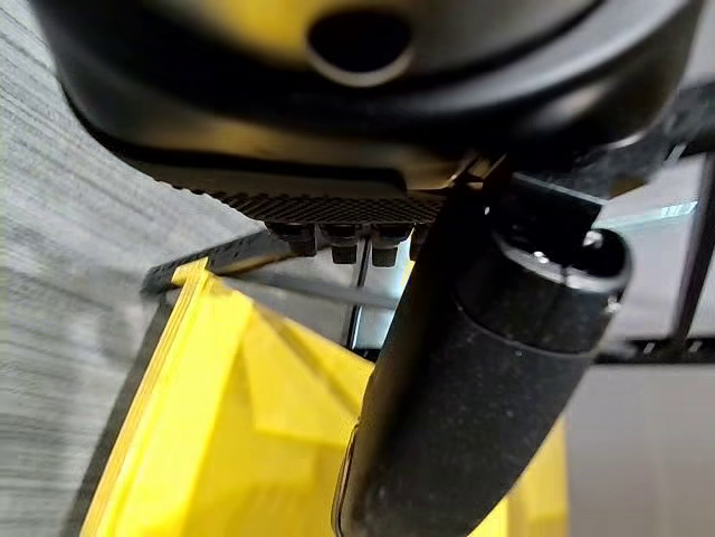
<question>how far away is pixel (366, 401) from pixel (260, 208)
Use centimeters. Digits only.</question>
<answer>6</answer>
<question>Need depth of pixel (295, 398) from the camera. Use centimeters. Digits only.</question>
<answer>54</answer>
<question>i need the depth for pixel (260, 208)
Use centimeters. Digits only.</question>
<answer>9</answer>
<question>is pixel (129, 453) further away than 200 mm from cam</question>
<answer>yes</answer>
